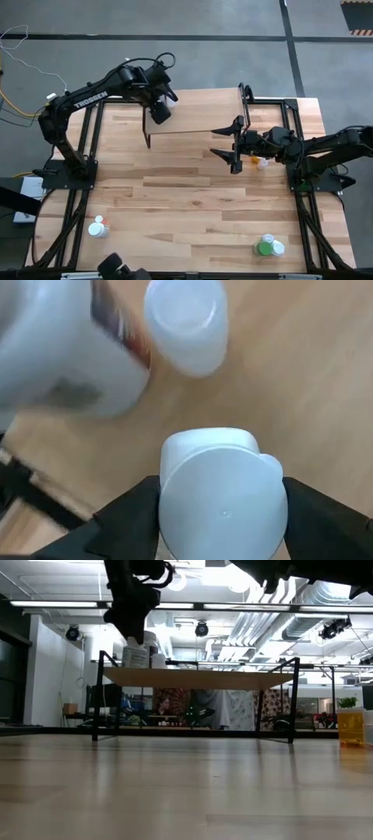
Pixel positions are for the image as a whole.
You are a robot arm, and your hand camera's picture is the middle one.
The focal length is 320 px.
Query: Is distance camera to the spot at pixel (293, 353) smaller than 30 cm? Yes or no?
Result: Yes.
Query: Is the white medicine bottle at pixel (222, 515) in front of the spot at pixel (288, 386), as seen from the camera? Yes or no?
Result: Yes.
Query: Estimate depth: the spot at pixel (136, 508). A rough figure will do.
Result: 8 cm.
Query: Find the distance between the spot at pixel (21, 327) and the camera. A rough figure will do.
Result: 8 cm.
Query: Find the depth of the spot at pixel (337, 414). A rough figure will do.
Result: 18 cm.
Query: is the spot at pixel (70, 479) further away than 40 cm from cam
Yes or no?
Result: No.
